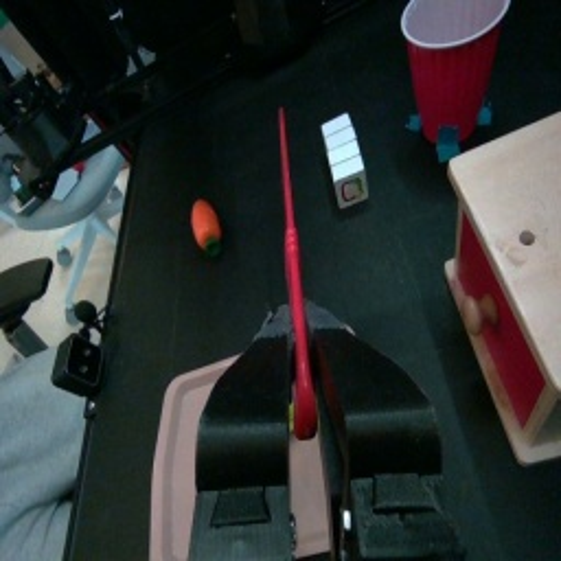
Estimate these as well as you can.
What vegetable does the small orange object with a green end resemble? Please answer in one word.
Carrot
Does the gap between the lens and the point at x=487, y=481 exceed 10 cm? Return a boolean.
true
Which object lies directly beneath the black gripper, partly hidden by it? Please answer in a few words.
A pink tray
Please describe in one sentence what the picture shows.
A black gripper holds a long, thin red object above a dark table on which various items rest, including a pink tray, a red cup and a wooden box with a red front.
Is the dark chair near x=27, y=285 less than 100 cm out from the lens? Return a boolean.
true
